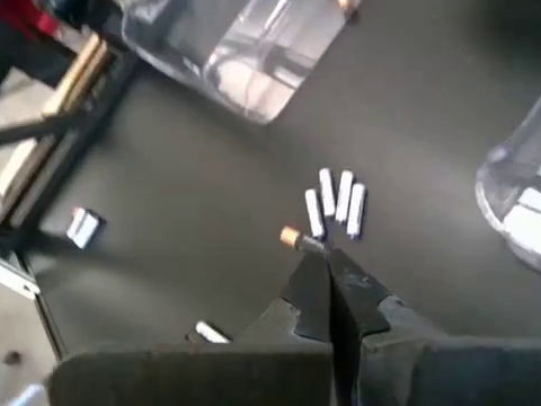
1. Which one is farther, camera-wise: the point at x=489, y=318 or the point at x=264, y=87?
the point at x=264, y=87
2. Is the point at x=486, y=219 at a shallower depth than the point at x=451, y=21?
yes
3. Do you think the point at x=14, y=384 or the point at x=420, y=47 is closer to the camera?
the point at x=420, y=47
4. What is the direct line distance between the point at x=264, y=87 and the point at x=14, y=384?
about 511 mm
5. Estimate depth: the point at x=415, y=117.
about 305 mm
